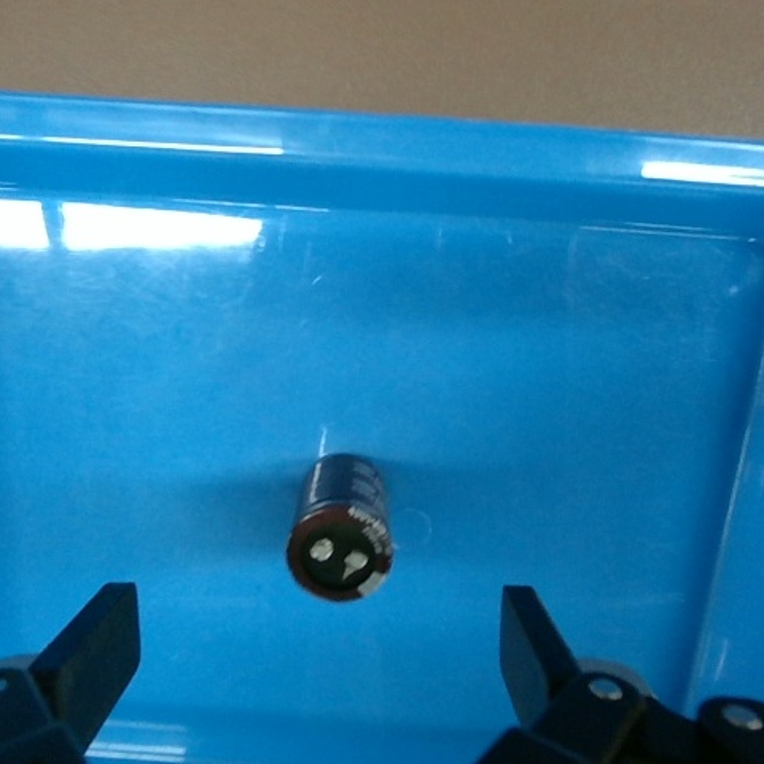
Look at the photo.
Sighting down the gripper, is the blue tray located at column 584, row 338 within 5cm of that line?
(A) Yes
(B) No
(B)
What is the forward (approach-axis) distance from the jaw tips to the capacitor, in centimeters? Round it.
1cm
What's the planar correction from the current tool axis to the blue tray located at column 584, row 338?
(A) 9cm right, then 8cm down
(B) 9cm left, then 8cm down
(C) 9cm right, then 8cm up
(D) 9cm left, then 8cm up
(C)
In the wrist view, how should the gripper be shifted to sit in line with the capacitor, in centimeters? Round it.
1cm right, then 2cm up
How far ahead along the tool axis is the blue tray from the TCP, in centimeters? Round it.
5cm
